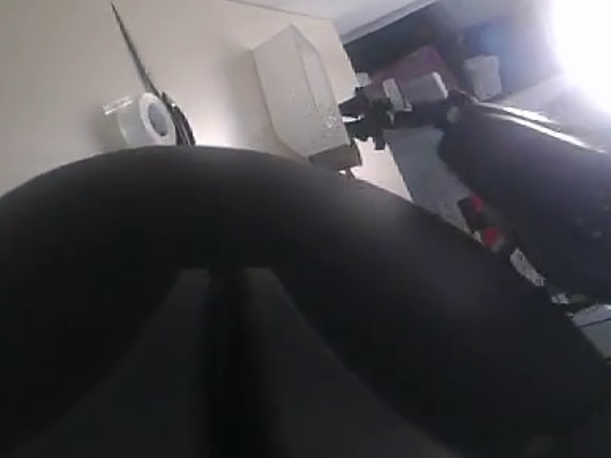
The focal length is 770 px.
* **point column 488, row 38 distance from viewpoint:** 388 cm
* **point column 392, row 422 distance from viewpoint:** 8 cm
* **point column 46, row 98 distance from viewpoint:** 72 cm
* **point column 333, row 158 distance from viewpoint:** 142 cm
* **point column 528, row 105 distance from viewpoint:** 336 cm
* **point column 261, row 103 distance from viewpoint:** 128 cm
